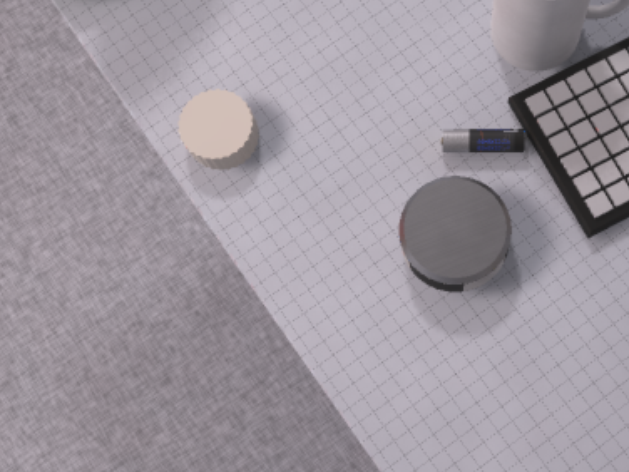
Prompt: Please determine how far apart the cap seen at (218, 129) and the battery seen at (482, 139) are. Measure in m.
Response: 0.207

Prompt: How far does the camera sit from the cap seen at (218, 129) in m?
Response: 0.721

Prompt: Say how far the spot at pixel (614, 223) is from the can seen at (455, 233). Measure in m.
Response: 0.128

